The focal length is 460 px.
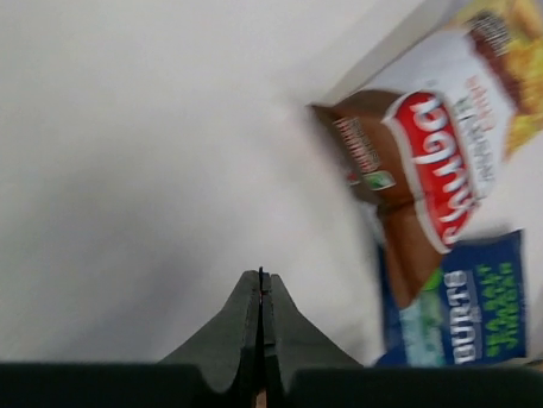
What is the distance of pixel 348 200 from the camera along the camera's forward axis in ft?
1.218

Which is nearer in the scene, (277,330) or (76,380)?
(76,380)

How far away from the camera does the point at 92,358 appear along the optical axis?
25.8 cm

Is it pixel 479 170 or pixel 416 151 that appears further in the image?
pixel 479 170

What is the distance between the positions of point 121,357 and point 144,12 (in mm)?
209

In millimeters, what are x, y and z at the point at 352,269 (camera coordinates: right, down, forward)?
(65, 53, 370)

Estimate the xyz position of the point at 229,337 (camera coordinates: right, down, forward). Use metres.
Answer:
(-0.008, 0.027, 0.092)

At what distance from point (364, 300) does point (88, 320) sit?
0.704ft

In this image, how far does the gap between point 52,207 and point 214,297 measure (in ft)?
0.372

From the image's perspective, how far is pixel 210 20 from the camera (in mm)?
313

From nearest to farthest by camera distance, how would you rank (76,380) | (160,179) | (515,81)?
(76,380)
(160,179)
(515,81)

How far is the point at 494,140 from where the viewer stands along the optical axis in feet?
1.164

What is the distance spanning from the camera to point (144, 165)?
0.283 metres

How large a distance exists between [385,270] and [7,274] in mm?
278

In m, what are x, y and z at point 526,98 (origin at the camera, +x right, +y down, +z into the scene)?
(0.207, -0.086, 0.377)

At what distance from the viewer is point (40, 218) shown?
0.249 metres

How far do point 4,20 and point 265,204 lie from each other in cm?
18.7

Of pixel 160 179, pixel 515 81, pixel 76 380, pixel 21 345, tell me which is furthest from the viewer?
pixel 515 81

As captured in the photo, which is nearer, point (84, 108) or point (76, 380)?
point (76, 380)

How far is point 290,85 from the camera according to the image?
1.136 ft

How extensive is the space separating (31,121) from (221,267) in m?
0.141

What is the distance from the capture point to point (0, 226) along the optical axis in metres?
0.239

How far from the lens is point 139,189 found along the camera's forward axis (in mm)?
280
